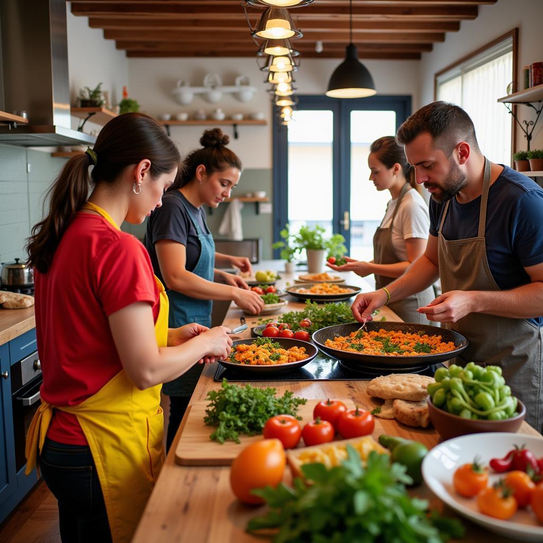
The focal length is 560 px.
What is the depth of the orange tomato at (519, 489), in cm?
96.2
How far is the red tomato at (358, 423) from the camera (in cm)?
127.5
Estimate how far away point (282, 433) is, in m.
1.228
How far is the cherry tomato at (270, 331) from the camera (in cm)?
219.3
